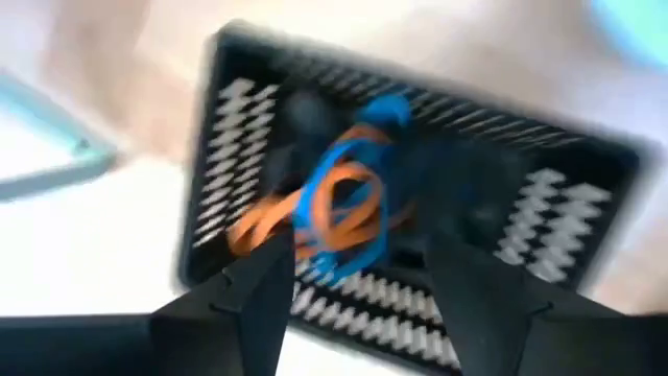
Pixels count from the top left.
- sideways move to the black basket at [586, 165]: 8.7 centimeters right
